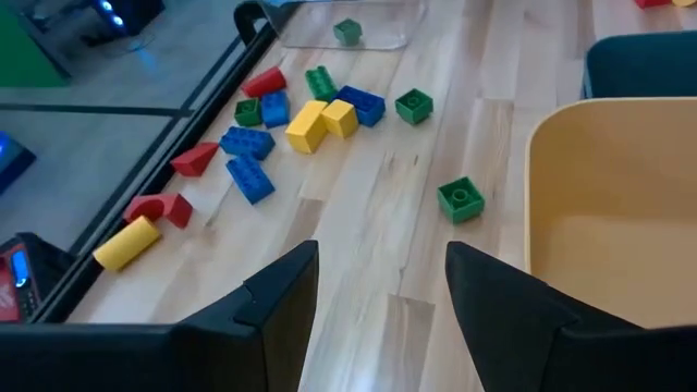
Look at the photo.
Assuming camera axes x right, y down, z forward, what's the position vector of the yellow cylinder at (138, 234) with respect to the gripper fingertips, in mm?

(-239, 19, 267)

